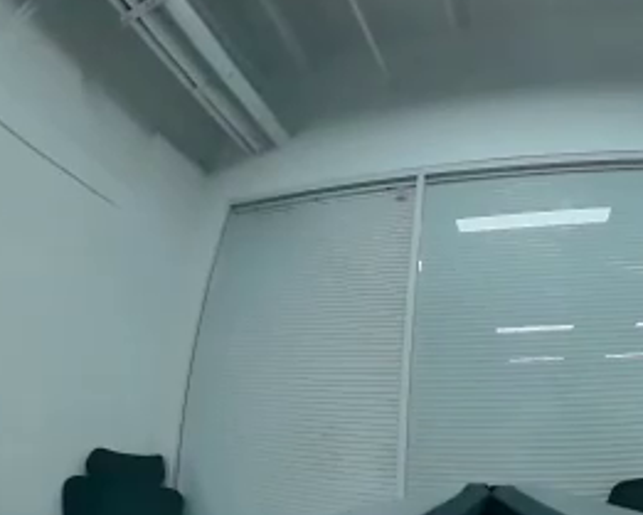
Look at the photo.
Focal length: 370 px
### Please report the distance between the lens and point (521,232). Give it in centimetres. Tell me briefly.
Point (521,232) is at a depth of 127.2 centimetres.

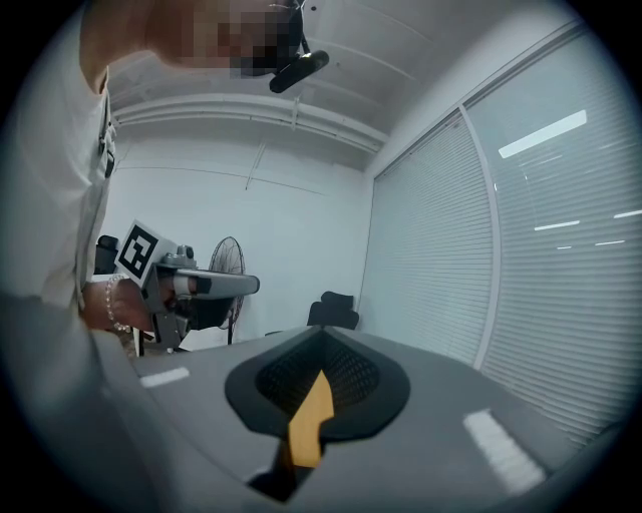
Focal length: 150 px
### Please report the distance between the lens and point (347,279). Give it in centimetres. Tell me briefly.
Point (347,279) is at a depth of 168.7 centimetres.

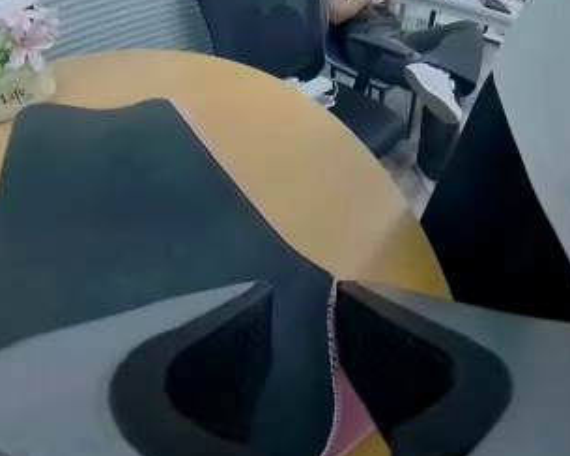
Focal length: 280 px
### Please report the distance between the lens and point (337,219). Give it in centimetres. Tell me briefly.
Point (337,219) is at a depth of 23.2 centimetres.

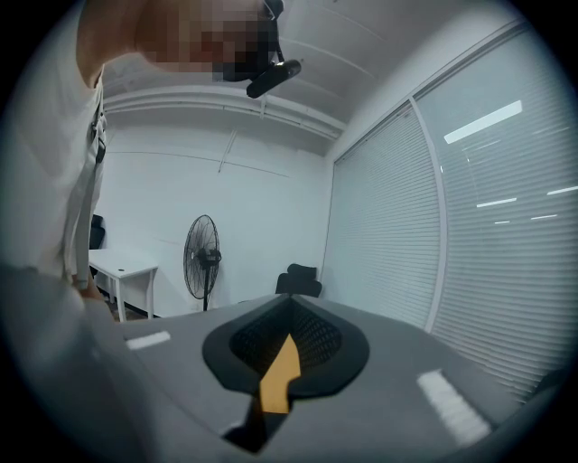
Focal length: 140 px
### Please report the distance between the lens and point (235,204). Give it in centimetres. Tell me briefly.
Point (235,204) is at a depth of 153.8 centimetres.

